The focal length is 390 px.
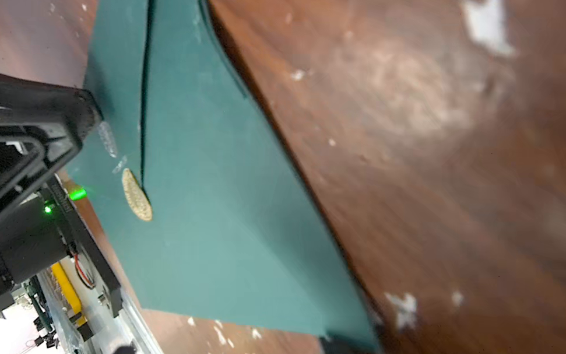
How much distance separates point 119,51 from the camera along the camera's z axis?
0.407 ft

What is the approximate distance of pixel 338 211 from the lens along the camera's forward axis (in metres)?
0.085

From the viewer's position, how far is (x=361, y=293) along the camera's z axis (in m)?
0.091

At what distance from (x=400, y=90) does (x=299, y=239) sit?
4.5 cm

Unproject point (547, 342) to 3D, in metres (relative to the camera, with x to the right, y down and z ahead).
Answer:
(0.037, 0.022, 0.067)

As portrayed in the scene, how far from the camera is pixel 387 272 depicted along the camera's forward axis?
8.3 centimetres

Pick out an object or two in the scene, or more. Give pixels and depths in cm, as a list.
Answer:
- envelope (202, 157): 11.5 cm
- gold seal (137, 195): 16.4 cm

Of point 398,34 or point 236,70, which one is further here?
point 236,70

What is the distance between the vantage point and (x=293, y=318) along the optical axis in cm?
11.3

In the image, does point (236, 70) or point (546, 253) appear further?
point (236, 70)

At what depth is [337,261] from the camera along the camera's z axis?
9.1 centimetres

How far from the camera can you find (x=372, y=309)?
91mm

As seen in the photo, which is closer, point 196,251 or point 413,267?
point 413,267

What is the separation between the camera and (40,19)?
180 mm

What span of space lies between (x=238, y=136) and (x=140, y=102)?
49mm

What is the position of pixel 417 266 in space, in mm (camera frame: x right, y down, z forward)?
(23, 15, 78)

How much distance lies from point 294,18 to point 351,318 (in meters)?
0.062

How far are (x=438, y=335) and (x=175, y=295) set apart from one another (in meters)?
0.124
